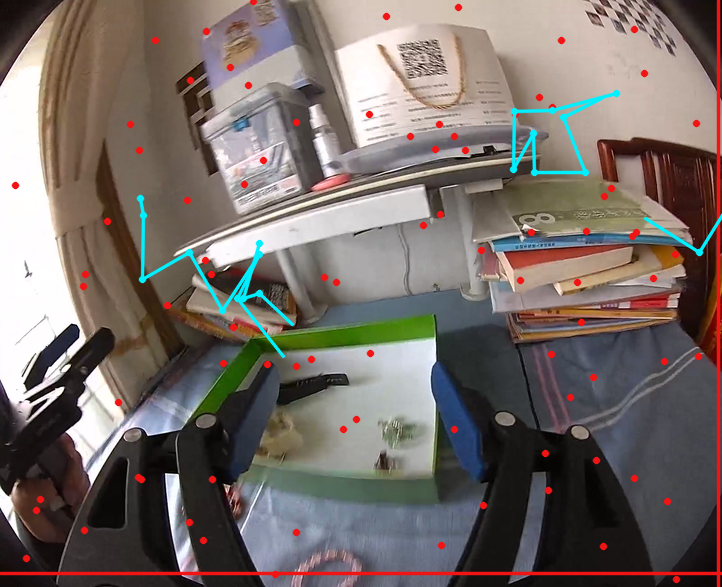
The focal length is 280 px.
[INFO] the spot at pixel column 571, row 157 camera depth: 36 cm
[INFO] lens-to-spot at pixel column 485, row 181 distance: 21 cm
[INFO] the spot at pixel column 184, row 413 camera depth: 38 cm
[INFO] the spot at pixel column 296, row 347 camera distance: 39 cm
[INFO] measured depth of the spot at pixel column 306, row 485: 20 cm
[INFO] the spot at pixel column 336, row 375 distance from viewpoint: 36 cm
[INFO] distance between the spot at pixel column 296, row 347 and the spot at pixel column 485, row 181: 32 cm
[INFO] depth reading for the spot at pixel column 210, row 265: 67 cm
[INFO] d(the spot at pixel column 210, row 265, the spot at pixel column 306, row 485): 64 cm
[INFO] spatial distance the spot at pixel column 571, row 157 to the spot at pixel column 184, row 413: 84 cm
